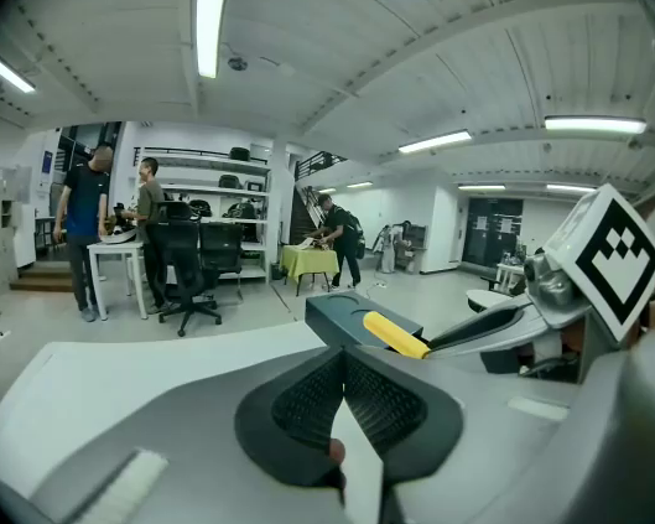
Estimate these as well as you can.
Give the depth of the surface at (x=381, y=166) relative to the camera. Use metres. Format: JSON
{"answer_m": 4.26}
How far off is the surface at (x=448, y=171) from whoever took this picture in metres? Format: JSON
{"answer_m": 4.06}
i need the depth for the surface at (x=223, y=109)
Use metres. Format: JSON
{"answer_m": 2.43}
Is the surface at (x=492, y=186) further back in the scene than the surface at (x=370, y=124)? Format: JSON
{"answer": true}
